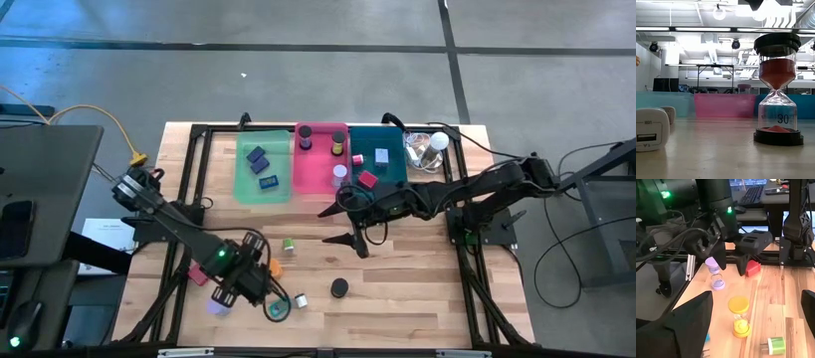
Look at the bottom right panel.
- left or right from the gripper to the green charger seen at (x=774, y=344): right
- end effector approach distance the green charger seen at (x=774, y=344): 16 centimeters
